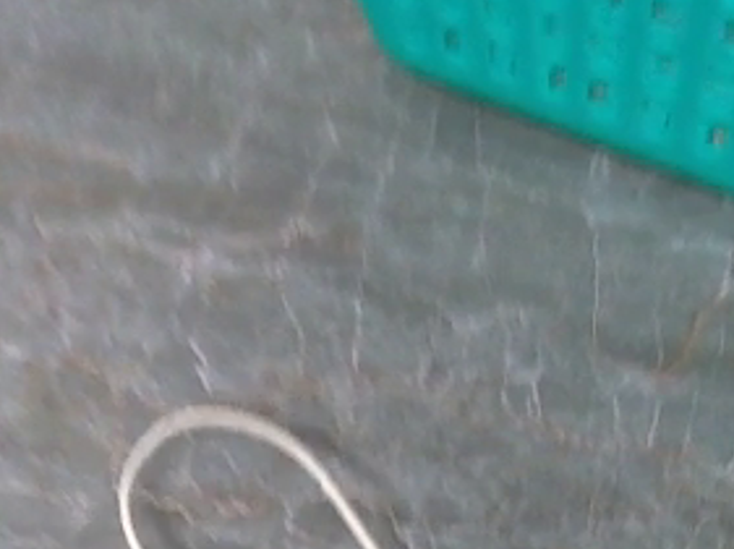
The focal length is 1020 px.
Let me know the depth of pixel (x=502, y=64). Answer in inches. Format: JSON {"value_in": 8.0}
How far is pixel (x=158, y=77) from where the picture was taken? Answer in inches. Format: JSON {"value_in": 9.5}
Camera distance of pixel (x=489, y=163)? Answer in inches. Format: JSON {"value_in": 8.6}
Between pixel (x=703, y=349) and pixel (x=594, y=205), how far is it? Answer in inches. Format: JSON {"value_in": 1.5}
